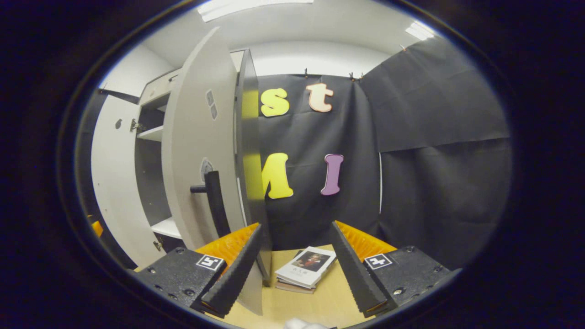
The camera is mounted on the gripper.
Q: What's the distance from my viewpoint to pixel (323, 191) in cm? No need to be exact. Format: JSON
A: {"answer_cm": 93}
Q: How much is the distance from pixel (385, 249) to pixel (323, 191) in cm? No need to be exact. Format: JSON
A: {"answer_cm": 87}
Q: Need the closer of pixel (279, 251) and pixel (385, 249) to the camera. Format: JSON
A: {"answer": "pixel (385, 249)"}
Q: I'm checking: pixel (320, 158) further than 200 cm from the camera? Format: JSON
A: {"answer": false}
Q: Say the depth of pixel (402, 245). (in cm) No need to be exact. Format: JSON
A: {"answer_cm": 63}
